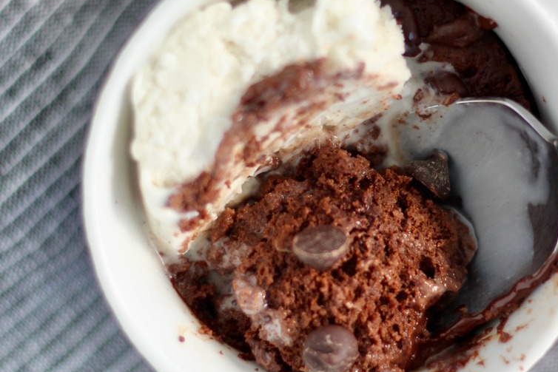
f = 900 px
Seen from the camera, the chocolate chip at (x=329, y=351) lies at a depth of 0.15 m.
